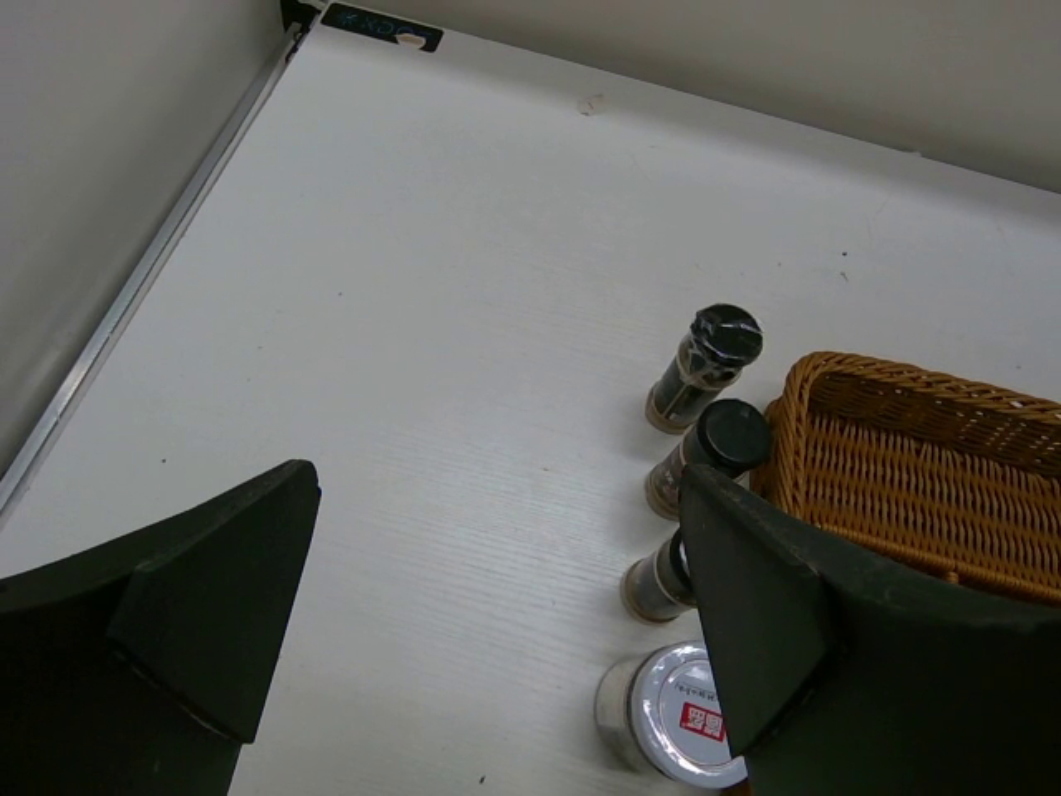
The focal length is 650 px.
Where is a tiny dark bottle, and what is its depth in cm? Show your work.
Position in the image: (720, 347)
Opposite edges: (678, 348), (722, 389)
Apparent size = √((722 − 678)² + (389 − 348)²) = 60 px
Actual size ≈ 3.5 cm
Depth = focal length × actual size ÷ apparent size = 650 × 3.5 ÷ 60 = 37.9 cm
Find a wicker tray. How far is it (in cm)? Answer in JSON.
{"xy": [930, 468], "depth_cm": 45.2}
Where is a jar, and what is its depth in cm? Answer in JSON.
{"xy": [660, 722], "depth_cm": 28.5}
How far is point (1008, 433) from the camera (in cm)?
43.8
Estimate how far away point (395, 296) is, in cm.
47.8
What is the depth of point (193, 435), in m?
0.417
